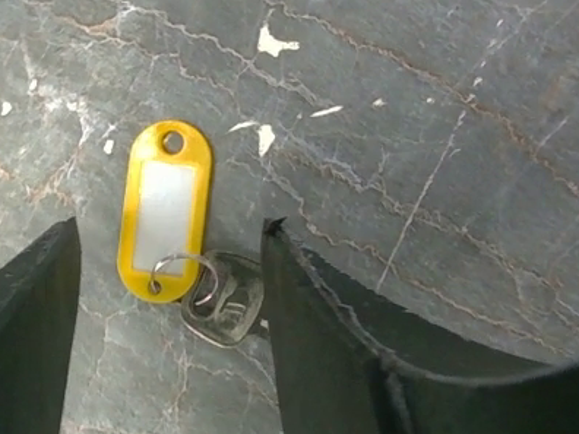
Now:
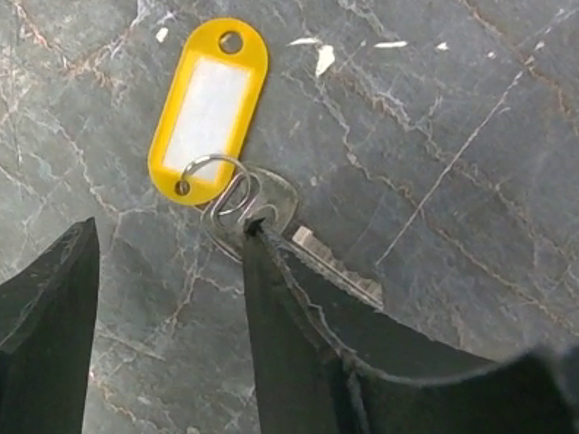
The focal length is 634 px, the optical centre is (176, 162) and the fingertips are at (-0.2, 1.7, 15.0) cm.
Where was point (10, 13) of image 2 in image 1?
out of view
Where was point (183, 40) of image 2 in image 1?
[129, 148]
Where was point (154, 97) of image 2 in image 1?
[113, 206]
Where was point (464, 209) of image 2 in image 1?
[434, 257]
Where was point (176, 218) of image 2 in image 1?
[157, 314]
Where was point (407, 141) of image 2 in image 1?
[362, 201]
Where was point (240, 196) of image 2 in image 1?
[211, 285]
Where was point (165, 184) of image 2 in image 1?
[138, 287]
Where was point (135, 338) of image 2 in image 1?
[143, 430]
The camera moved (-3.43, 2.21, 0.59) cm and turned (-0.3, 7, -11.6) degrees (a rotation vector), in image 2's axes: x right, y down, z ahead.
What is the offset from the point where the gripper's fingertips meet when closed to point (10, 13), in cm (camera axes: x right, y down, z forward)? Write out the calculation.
Same point in image 1: out of view, so can't triangulate
Depth ≈ 16.5 cm
Right of the camera = (x − centre x) × depth ÷ focal length = (10 − 176) × 16.5 ÷ 634 = -4.3 cm
Down from the camera = (y − centre y) × depth ÷ focal length = (13 − 162) × 16.5 ÷ 634 = -3.9 cm
From the fingertips = (right, down, depth) − fingertips = (-4.3, -3.9, 16.5) − (-0.2, 1.7, 15.0) = (-4.1, -5.6, 1.5) cm
If I closed now, would that point be between the fingertips? no
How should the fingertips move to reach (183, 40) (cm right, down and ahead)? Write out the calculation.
Same point in image 1: (129, 148)
Lens distortion: small
Without the rotation = (129, 148) rotated by (0.3, -7, 11.6) degrees = (55, 127)
Parallax in x = 55 − 183 = -128 px
Pixels from centre = 55 − 176 = -121 px
Depth = (focal length × move right − pixels from centre × move ahead) ÷ parallax = (634 × (-3.43) − (-121) × 0.59) ÷ (-128) = (-2174.62 − (-71.39)) ÷ (-128) = -2103.23 ÷ (-128) = 16.4 cm
Right of the camera = (x − centre x) × depth ÷ focal length = (183 − 176) × 16.4 ÷ 634 = 0.2 cm
Down from the camera = (y − centre y) × depth ÷ focal length = (40 − 162) × 16.4 ÷ 634 = -3.2 cm
From the fingertips = (right, down, depth) − fingertips = (0.2, -3.2, 16.4) − (-0.2, 1.7, 15.0) = (0.4, -4.9, 1.4) cm
If I closed now, would that point be between the fingertips? no
